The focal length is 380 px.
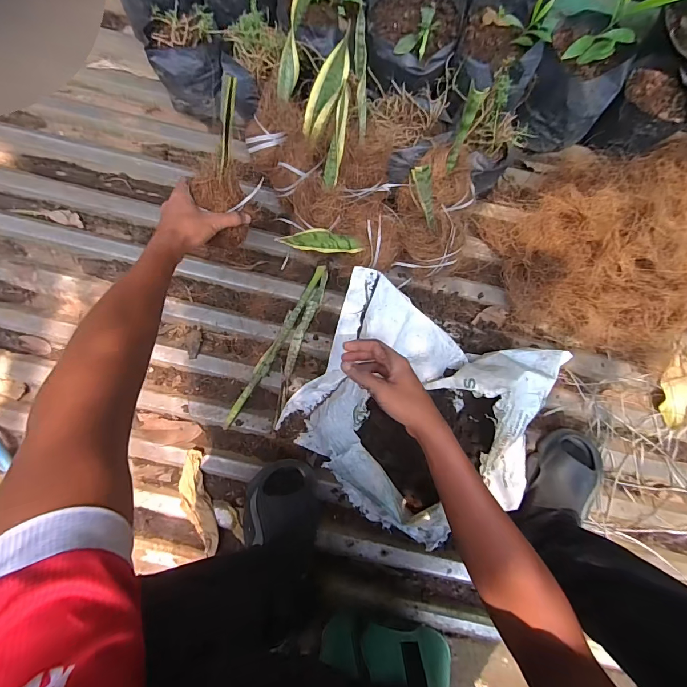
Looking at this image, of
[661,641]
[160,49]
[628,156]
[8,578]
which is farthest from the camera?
[628,156]

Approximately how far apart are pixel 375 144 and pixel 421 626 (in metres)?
0.770

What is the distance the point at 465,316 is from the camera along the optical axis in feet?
2.252

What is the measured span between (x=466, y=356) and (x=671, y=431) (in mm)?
395

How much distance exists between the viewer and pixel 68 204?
69.4 cm

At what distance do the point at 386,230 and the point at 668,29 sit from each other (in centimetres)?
58.5

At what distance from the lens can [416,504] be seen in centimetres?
61.2

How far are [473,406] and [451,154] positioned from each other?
1.363ft

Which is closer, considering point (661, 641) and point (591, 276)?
point (661, 641)

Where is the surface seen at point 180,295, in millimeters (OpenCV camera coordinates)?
(-296, -87, 683)

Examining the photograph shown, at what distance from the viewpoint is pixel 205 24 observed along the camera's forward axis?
0.610m

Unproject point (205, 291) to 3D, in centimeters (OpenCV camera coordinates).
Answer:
(-25.4, -9.5, 69.0)

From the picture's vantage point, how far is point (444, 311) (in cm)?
68.9

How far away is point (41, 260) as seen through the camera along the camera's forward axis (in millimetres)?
677

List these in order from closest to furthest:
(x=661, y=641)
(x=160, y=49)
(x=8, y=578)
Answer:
(x=8, y=578) → (x=661, y=641) → (x=160, y=49)

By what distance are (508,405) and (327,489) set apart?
0.331m

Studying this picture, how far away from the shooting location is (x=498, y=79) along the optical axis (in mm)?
581

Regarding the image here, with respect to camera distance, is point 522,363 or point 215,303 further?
point 215,303

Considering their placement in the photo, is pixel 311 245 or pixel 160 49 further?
pixel 160 49

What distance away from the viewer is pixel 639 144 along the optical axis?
0.656 meters

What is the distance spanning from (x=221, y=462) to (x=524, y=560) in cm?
47.7

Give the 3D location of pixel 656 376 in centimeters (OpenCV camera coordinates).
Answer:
(55.2, 5.8, 66.3)

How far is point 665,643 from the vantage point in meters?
0.385
